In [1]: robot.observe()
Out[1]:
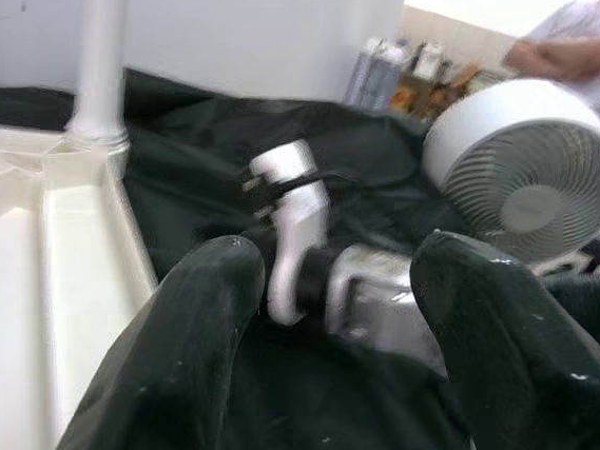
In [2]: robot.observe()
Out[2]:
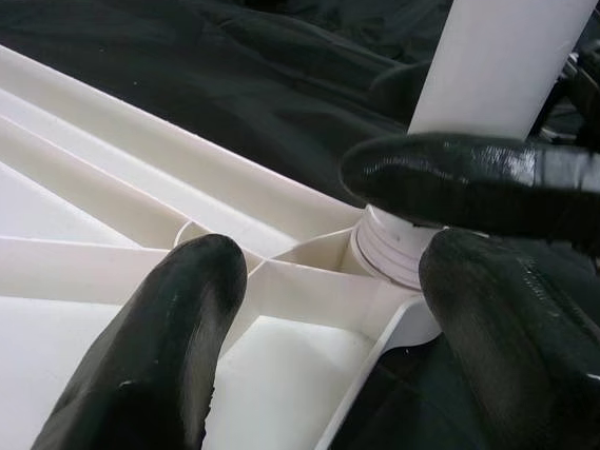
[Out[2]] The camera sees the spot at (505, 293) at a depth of 7 cm.
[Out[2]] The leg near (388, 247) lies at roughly 16 cm from the camera.
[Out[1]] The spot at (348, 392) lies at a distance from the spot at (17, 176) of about 30 cm.
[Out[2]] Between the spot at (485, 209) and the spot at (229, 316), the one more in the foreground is the spot at (229, 316).
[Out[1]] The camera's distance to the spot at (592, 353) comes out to 6 cm.
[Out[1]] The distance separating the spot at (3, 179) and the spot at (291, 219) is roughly 23 cm.
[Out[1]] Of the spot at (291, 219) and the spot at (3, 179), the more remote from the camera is the spot at (3, 179).
